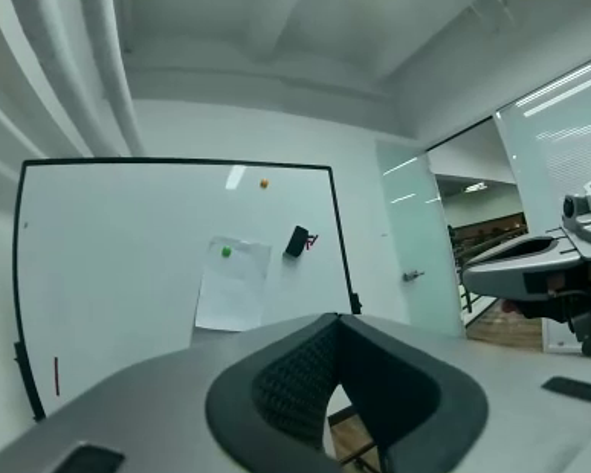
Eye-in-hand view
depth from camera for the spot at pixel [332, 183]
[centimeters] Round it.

The camera is 100 cm from the spot at pixel [332, 183].

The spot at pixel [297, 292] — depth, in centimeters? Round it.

87 cm.

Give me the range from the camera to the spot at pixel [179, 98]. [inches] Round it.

The depth is 60 in.

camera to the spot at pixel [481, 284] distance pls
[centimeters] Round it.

Depth: 16 cm.

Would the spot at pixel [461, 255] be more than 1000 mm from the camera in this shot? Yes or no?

yes

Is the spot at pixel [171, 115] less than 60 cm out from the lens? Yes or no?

no

